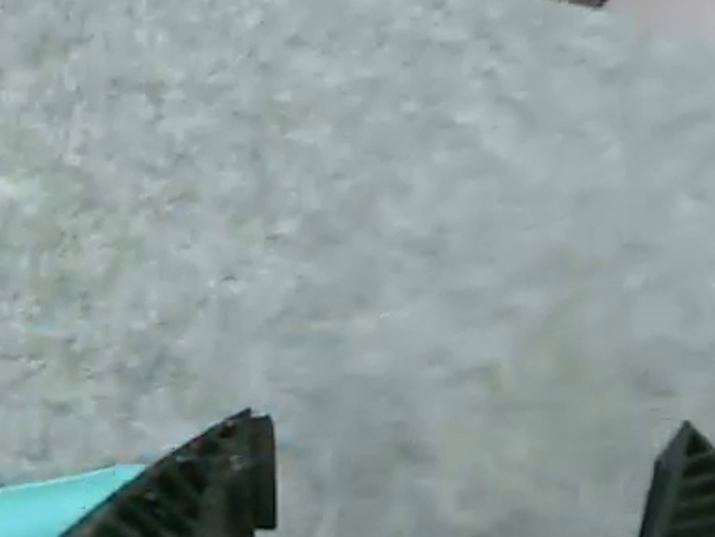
**the point at x=145, y=253 further than 10cm from cam
(yes/no)**
Yes.

**Next: depth of the point at x=606, y=12 minus depth of the point at x=450, y=508.**
9.4cm.

**Guess how far the point at x=621, y=392 is from the lens.**
22.2cm.

**Give the depth of the point at x=169, y=19 relative to the camera.**
23.2cm.

